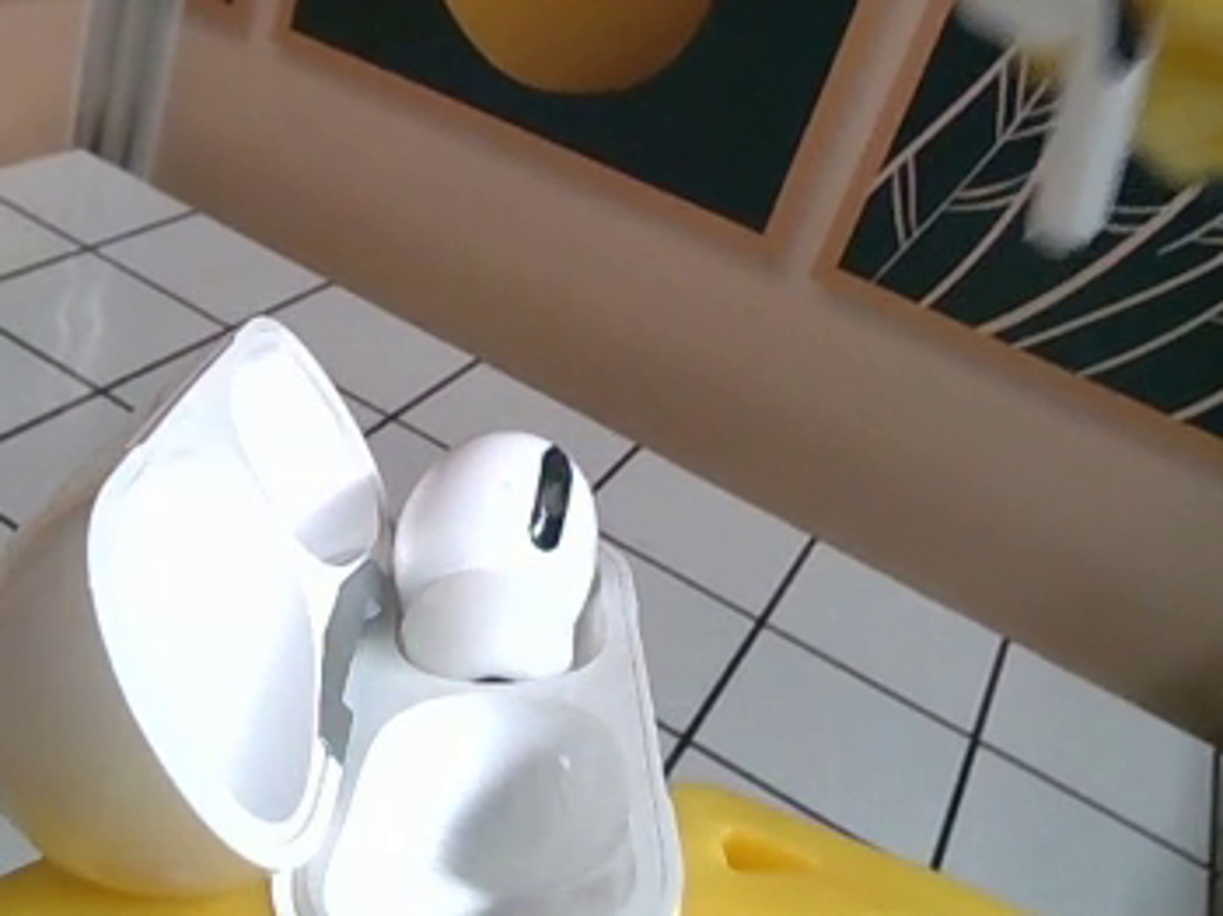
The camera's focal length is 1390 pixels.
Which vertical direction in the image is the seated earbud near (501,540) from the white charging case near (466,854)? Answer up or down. up
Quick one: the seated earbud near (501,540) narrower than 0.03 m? yes
